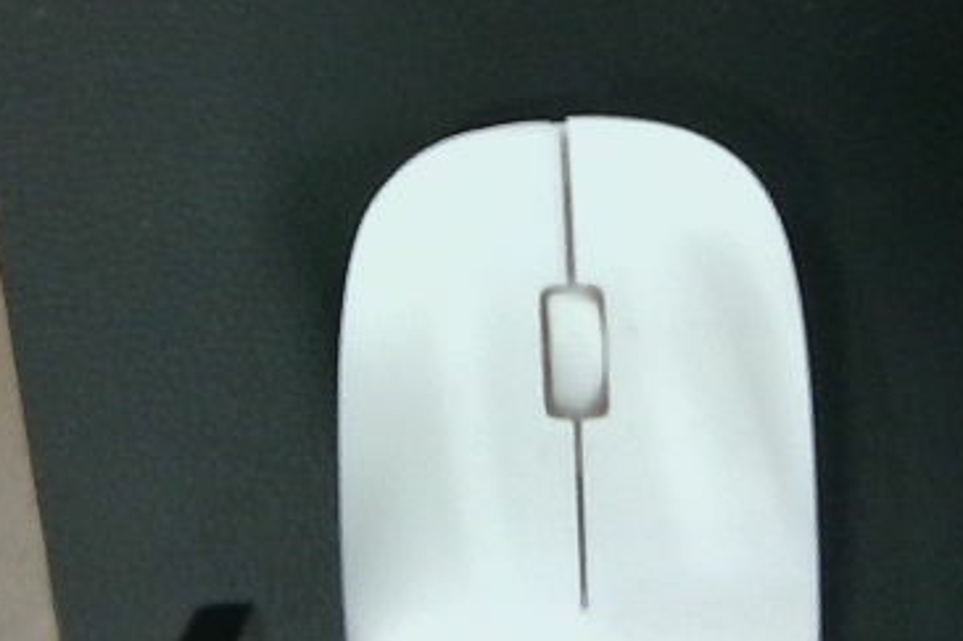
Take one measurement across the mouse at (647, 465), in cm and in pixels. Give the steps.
Actual size ≈ 6.1 cm
Opposite edges: (339, 465), (813, 465)
Size in pixels = 813 − 339 = 474 px
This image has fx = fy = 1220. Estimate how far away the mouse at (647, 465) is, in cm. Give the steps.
Distance from the camera = focal length × actual size ÷ size in pixels = 1220 × 6.1 ÷ 474 = 15.7 cm
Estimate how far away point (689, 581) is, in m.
0.158
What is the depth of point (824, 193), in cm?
16.7
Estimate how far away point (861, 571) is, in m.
0.173
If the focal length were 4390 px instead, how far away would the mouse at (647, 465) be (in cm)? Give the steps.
Distance from the camera = focal length × actual size ÷ size in pixels = 4390 × 6.1 ÷ 474 = 56.5 cm
